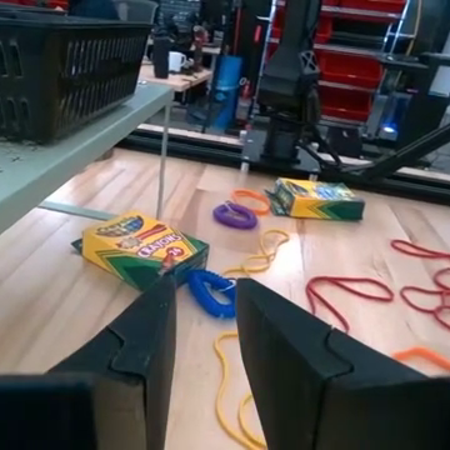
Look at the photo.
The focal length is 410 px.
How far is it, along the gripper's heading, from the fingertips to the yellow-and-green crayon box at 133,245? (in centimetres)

roughly 23.7 centimeters

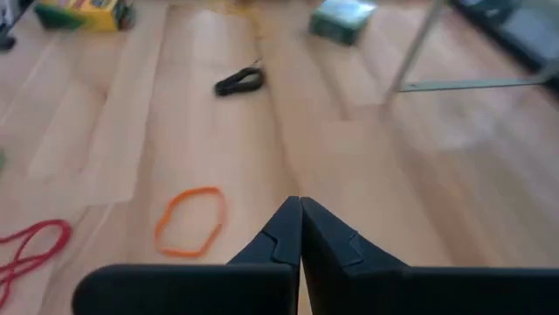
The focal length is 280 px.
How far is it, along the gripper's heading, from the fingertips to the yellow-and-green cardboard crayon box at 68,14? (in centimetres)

roughly 32.5 centimeters

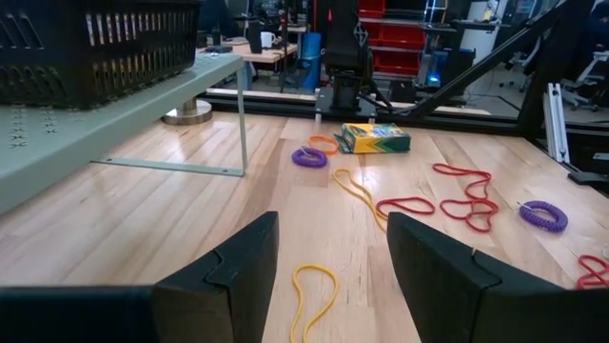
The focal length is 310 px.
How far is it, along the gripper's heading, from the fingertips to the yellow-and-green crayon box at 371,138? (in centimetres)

roughly 38.7 centimeters

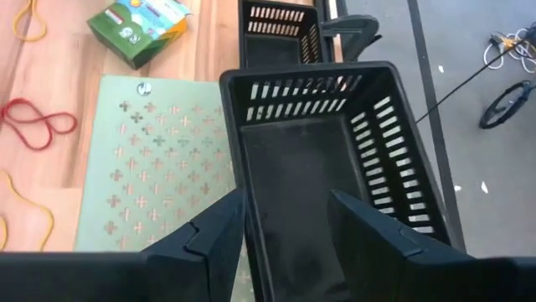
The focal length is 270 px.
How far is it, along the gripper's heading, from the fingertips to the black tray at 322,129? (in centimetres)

roughly 10.9 centimeters

